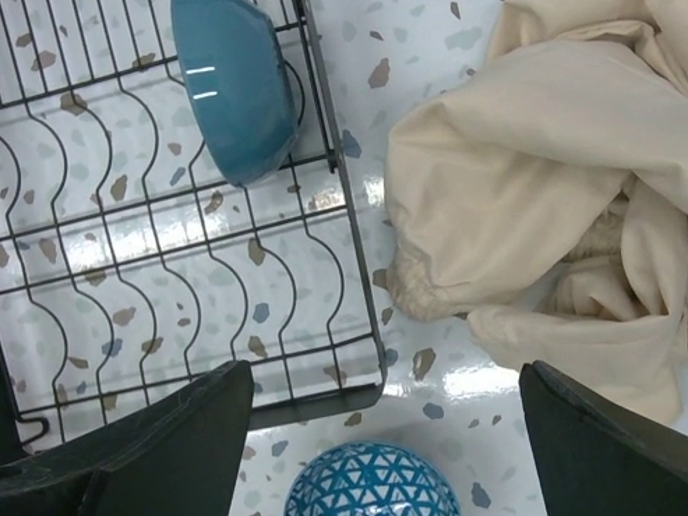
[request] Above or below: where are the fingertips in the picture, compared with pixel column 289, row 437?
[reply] Above.
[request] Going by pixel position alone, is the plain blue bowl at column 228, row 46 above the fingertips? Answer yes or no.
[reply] Yes.
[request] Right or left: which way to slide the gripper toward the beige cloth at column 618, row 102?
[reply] Right.
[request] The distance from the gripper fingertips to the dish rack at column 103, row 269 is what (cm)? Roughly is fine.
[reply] About 34 cm.
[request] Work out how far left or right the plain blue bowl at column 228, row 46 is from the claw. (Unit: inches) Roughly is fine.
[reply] 3 in left.
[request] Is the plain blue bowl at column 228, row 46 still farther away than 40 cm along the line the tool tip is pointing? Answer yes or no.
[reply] No.
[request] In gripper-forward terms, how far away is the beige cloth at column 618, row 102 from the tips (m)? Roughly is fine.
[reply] About 0.17 m.
